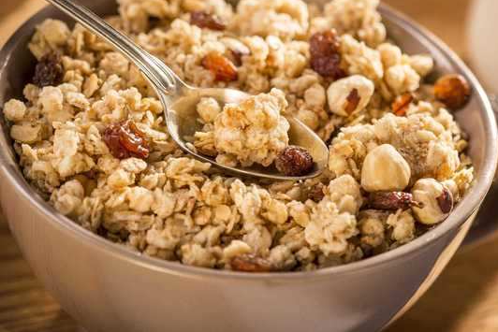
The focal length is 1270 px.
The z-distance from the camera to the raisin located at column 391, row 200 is 12 inches.
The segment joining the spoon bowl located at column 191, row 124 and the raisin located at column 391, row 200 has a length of 2 inches.
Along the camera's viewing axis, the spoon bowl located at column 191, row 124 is 13 inches out.
